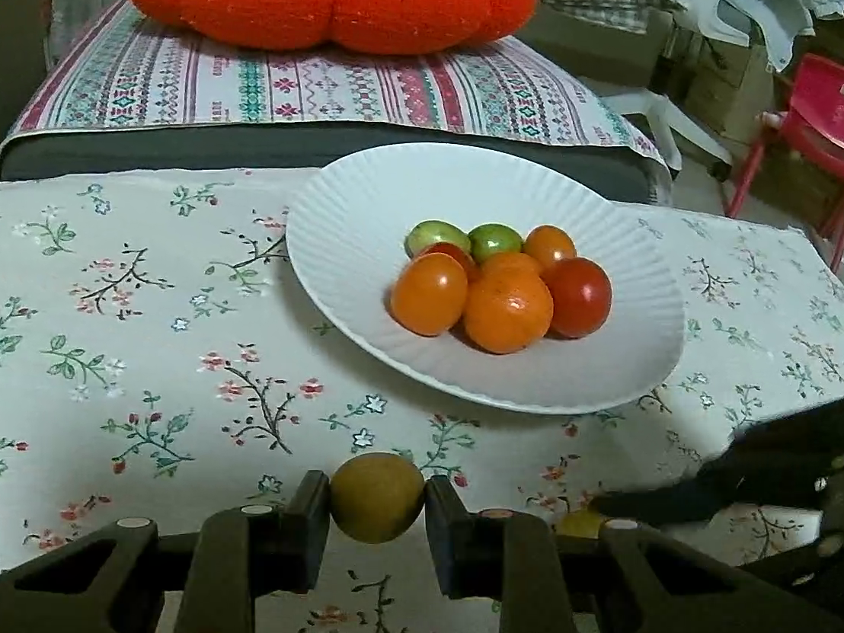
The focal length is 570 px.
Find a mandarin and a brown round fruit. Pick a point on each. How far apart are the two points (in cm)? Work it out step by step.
Mandarin: pixel (507, 308), depth: about 24.9 cm
Brown round fruit: pixel (378, 497), depth: about 13.9 cm
Gap across the image: about 8.1 cm
Depth gap = 24.9 - 13.9 = 11.0 cm
Total distance = sqrt(gap across the image^2 + depth gap^2) = sqrt(8.1^2 + 11.0^2) = 13.7 cm
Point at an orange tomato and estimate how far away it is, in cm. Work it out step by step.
Pixel: (429, 293)
Edge pixels: (406, 328), (457, 260)
Apparent size = sqrt((457 - 406)^2 + (328 - 260)^2) = 85 px
Actual size: about 3.8 cm
Depth = focal length * actual size / apparent size = 570 * 3.8 / 85 = 25.5 cm
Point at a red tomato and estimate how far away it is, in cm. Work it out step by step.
Pixel: (580, 295)
Edge pixels: (573, 257), (584, 336)
Apparent size = sqrt((584 - 573)^2 + (336 - 257)^2) = 80 px
Actual size: about 3.9 cm
Depth = focal length * actual size / apparent size = 570 * 3.9 / 80 = 27.8 cm
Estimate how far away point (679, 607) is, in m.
0.062
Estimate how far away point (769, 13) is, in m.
0.926
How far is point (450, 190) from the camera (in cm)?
34.6
